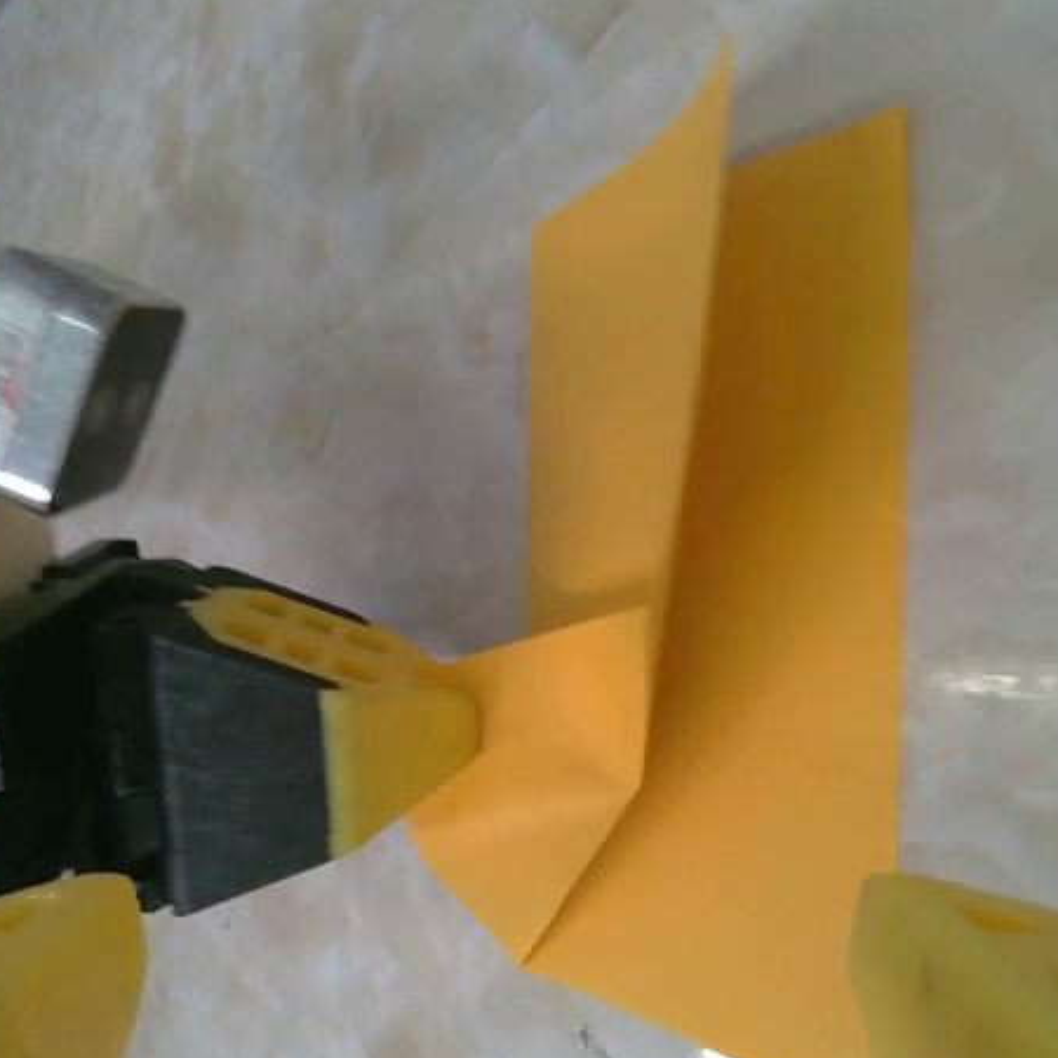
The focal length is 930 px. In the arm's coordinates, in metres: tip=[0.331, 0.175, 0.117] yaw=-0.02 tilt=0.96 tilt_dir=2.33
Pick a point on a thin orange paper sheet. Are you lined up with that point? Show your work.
Thin orange paper sheet: pixel (668, 824)
Going straight down, the gripper lands at: (913, 829)
Offset right in the picture: about -0.055 m
Offset up in the picture: about -0.003 m
Picture right, in the arm's axes = (cos(yaw), sin(yaw)) = (cos(-0.02), sin(-0.02)) = (1.000, -0.020)
Picture up, in the arm's axes = (-sin(yaw), cos(yaw)) = (0.020, 1.000)
Move = offset right * picture right + offset up * picture up = -0.055 * (1.000, -0.020) + (-0.003) * (0.020, 1.000) = (-0.055, -0.002) m
Target = tip + move = (0.331, 0.175) + (-0.055, -0.002) = (0.276, 0.173) m
Distance to move = sqrt((-0.055)^2 + (-0.002)^2) = 0.055 m
Lined up (within 0.02 m)? 0.055 >= 0.02, so no
